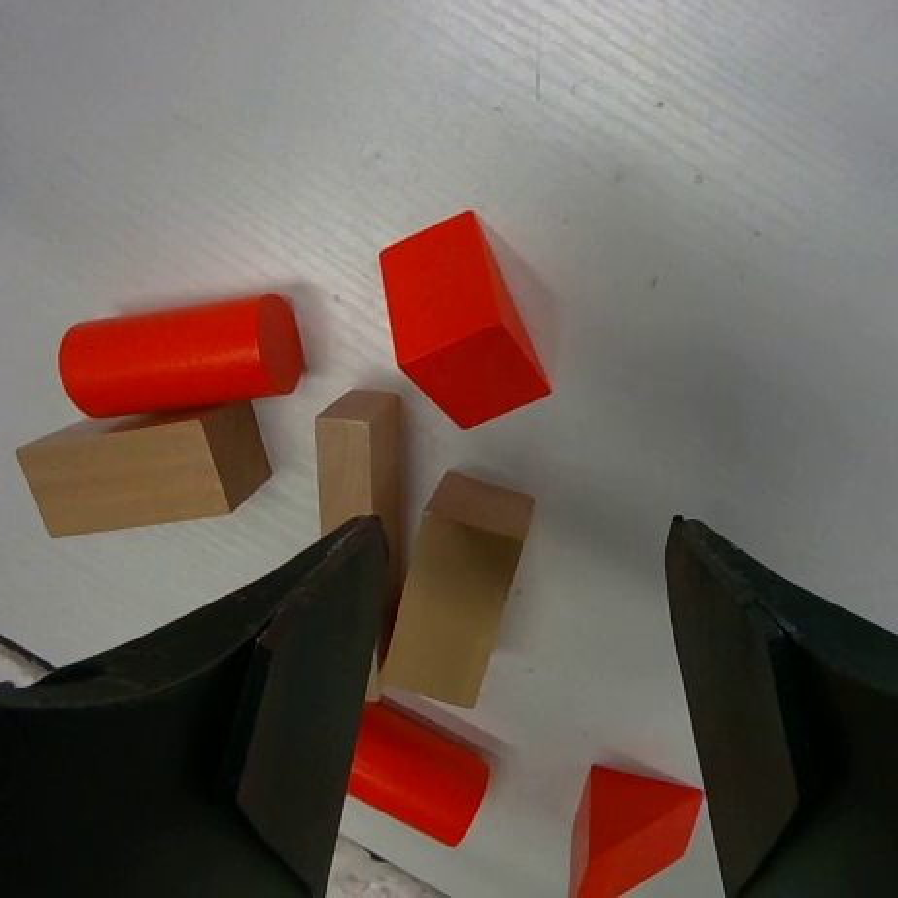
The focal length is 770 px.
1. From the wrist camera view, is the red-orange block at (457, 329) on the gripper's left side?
Yes
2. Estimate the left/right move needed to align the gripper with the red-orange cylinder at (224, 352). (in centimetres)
Best guess: 6.6 cm to the left.
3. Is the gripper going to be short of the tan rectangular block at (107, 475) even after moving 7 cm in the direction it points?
No
